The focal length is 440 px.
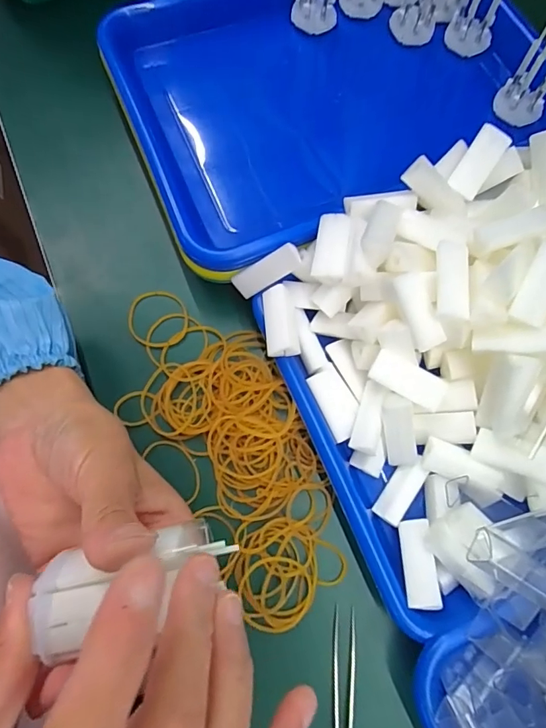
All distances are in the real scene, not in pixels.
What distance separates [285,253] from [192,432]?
5.14 inches

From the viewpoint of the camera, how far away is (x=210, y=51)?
38.0cm

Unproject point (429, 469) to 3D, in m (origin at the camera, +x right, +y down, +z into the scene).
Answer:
(0.095, 0.064, 0.268)

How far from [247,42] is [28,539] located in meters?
0.410

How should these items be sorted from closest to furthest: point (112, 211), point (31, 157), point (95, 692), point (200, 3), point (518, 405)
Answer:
point (95, 692)
point (518, 405)
point (200, 3)
point (31, 157)
point (112, 211)

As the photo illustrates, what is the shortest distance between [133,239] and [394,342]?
671 millimetres

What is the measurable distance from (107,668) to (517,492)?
0.780 feet

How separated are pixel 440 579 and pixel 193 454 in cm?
16.7

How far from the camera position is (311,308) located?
303 mm

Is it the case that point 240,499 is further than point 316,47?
No

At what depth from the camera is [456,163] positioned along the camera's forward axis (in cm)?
27.8

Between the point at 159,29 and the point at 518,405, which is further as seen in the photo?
the point at 159,29

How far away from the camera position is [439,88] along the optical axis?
1.305ft

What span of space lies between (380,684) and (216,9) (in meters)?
0.499

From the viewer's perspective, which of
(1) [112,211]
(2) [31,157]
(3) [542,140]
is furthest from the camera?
(1) [112,211]

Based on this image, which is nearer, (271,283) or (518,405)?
(518,405)

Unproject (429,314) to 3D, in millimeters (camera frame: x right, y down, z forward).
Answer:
(92, -29, 255)

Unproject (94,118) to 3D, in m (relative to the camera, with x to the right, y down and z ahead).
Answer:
(-0.247, -0.343, 0.618)

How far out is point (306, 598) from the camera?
10.71 inches

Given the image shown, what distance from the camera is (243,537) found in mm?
283

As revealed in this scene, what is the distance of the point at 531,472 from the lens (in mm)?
243

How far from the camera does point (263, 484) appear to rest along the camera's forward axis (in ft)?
0.937

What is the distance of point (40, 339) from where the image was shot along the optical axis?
25.3 centimetres
